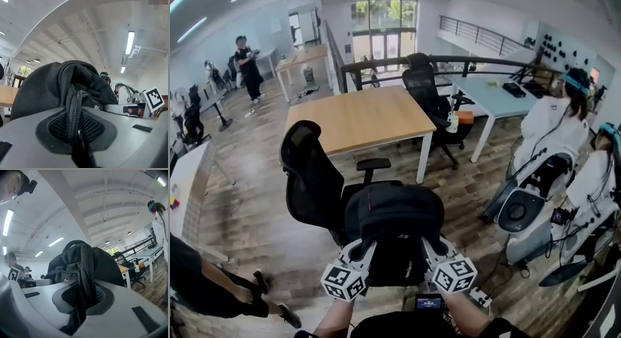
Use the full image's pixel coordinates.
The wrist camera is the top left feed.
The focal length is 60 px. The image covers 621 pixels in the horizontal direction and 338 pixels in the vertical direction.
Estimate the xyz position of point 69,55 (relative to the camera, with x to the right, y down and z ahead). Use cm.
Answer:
(-130.1, -268.6, 544.8)

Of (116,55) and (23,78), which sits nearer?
(23,78)

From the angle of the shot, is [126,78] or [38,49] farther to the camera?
[126,78]

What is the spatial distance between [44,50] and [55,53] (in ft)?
3.569

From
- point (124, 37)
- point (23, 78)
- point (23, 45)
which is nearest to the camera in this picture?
point (23, 78)

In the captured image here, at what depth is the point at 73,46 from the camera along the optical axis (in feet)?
13.172

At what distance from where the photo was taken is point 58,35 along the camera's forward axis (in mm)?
2944

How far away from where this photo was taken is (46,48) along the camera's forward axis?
4.269m

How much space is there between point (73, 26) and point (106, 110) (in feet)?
11.230

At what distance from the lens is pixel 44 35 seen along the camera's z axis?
2.913m

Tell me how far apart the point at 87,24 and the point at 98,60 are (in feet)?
12.205

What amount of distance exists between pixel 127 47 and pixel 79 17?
2074mm

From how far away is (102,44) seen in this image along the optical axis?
3.089m

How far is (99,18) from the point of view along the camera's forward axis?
1615 mm

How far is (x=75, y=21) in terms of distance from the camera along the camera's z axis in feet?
6.306

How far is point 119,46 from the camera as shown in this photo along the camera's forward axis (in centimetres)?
293.2

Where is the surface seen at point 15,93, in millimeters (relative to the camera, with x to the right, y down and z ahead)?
(-1304, 235, 837)
